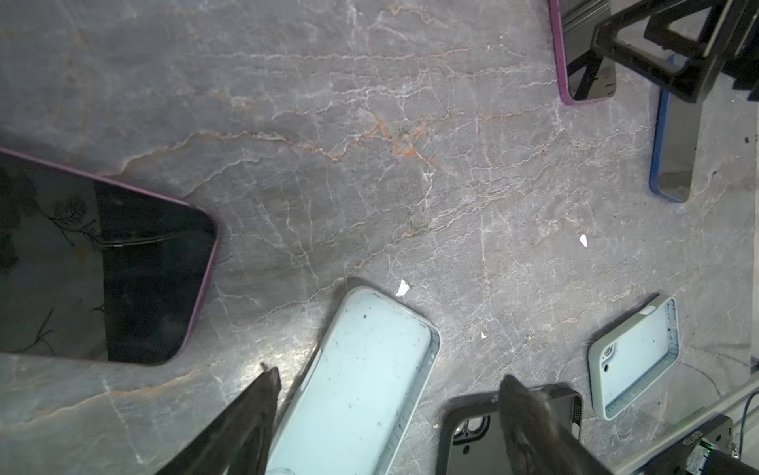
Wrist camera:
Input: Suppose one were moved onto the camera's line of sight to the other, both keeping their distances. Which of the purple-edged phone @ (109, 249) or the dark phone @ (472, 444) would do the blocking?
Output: The purple-edged phone
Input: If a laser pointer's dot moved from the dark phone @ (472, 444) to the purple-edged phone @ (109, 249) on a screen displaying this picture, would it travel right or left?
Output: Left
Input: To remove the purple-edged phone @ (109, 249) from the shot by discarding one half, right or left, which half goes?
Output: Left
